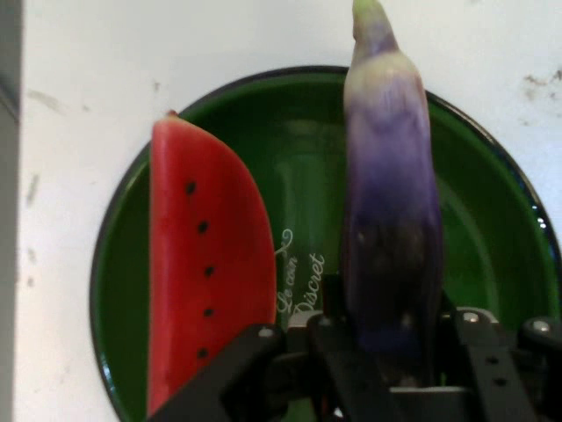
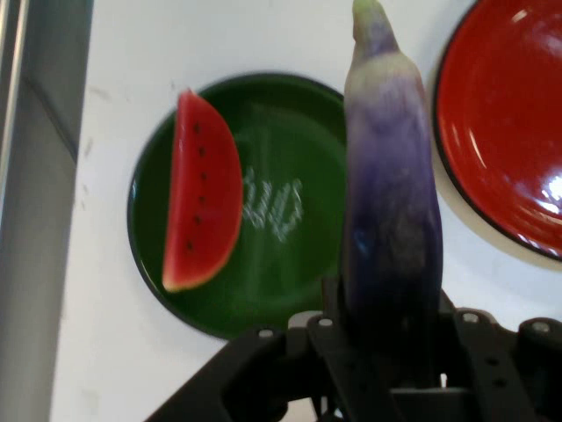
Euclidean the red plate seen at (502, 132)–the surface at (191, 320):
0.28 m.
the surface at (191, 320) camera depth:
0.44 m.
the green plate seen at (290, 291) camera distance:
0.43 m.
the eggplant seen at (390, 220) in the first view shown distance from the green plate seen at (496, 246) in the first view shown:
0.13 m.
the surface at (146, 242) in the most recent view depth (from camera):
0.46 m.
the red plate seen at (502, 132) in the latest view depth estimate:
0.40 m.
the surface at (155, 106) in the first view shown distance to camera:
0.30 m.
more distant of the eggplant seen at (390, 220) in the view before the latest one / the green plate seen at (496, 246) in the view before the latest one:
The green plate.
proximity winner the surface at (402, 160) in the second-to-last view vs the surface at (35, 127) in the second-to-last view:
The surface at (402, 160) in the second-to-last view.
